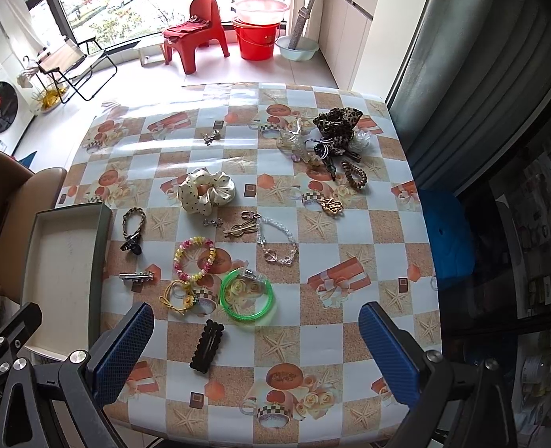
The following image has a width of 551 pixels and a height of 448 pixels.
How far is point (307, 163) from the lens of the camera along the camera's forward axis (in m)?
0.45

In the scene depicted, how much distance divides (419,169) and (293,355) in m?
0.59

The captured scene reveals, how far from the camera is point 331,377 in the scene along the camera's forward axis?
0.999 feet

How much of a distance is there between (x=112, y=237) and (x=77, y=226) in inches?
3.81

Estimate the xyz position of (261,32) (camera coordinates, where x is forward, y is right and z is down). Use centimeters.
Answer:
(127.6, -6.2, -130.5)

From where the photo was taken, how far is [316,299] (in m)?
0.35

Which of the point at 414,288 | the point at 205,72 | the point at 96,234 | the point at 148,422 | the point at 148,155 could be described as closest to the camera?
the point at 148,422

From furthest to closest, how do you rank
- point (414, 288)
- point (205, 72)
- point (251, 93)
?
1. point (205, 72)
2. point (251, 93)
3. point (414, 288)

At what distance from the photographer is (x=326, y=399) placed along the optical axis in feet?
0.94

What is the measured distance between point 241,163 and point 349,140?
0.721 feet

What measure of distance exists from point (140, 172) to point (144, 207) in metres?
0.09

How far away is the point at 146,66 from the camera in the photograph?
150.9cm

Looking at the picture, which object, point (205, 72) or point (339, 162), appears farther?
point (205, 72)

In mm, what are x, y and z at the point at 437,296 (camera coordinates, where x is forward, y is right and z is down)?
(360, 300, 127)

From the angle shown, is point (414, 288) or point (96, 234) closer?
point (96, 234)

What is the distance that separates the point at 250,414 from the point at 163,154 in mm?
492

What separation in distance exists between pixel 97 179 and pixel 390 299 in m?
0.62

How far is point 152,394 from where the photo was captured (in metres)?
0.27

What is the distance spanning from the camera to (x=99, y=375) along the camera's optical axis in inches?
2.14

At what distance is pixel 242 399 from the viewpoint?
0.28 m

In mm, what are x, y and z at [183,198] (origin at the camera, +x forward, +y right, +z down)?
(361, -142, -42)

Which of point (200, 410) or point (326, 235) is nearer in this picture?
point (200, 410)

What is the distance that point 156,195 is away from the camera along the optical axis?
40.7 cm
